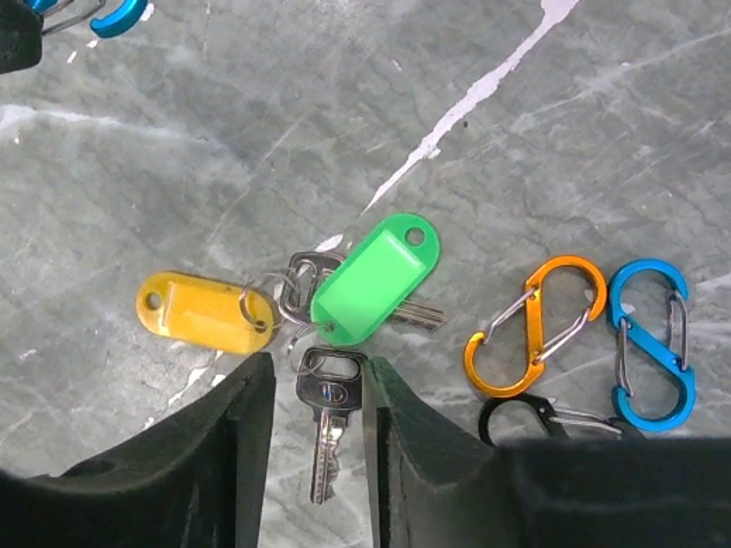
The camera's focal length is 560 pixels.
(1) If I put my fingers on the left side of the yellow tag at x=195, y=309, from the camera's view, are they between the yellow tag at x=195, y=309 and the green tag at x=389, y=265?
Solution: no
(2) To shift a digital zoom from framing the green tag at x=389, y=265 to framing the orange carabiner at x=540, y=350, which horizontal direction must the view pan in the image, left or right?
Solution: right
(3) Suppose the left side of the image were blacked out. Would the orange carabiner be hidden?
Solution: no
